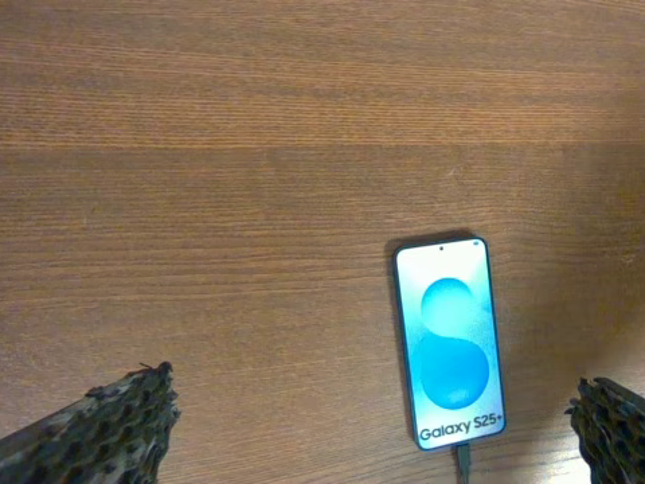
Give me the width of the phone, please.
a. 1.6 inches
b. 2.9 inches
Answer: b. 2.9 inches
What's the range from the camera to the phone?
a. 26.3 inches
b. 13.0 inches
c. 52.9 inches
d. 106.5 inches
Answer: b. 13.0 inches
Tell me how long the phone is, end to end.
a. 6.1 inches
b. 13.1 inches
Answer: a. 6.1 inches
